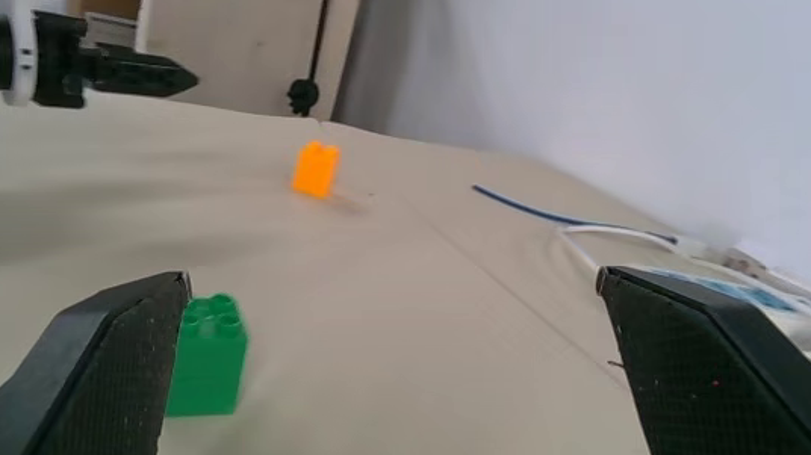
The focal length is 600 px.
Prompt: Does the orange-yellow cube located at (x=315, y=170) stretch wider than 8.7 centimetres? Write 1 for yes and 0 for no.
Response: 0

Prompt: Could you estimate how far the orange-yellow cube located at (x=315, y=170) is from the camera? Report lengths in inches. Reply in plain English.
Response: The orange-yellow cube located at (x=315, y=170) sits 20.9 inches from the camera.

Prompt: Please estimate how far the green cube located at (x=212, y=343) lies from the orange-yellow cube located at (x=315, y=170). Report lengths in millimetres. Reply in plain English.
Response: Between the green cube located at (x=212, y=343) and the orange-yellow cube located at (x=315, y=170), the distance is 315 millimetres.

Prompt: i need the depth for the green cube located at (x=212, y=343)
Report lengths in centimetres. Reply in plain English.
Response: The green cube located at (x=212, y=343) has a depth from the camera of 23.4 centimetres.

